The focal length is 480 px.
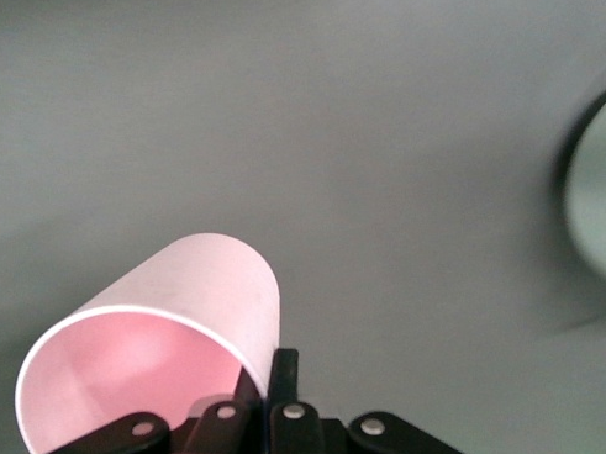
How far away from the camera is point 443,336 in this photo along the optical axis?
1.817 ft

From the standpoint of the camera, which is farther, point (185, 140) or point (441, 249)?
point (441, 249)

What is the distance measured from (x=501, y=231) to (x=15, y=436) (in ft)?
1.979

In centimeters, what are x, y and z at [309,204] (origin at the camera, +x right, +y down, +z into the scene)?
(0.6, -2.4, 49.3)

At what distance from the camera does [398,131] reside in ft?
1.557

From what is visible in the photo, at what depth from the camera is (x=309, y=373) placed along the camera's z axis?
557 mm

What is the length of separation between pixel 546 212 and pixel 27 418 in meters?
0.511

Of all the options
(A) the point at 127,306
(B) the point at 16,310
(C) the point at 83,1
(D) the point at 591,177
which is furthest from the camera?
(B) the point at 16,310

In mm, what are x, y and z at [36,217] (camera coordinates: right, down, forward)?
(-271, -9, 476)

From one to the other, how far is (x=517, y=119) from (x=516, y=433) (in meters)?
0.393

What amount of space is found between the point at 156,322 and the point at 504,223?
42.0 cm

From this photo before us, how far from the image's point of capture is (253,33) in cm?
43.6

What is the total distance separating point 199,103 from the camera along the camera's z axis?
0.453 meters

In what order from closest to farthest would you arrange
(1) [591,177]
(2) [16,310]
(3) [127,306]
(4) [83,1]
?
(3) [127,306] < (4) [83,1] < (1) [591,177] < (2) [16,310]

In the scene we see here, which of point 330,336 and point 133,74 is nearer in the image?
point 133,74

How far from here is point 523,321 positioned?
55.5 centimetres

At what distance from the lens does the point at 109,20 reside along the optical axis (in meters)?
0.423

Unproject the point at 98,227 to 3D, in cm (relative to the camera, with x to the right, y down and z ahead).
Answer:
(-21.0, 0.0, 48.5)

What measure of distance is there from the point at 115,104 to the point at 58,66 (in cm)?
6.0

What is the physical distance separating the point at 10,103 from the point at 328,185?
316 mm

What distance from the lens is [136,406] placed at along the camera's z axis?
0.177 m

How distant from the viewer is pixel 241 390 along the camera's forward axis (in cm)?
13.5

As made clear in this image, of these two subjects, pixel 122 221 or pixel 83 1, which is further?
pixel 122 221
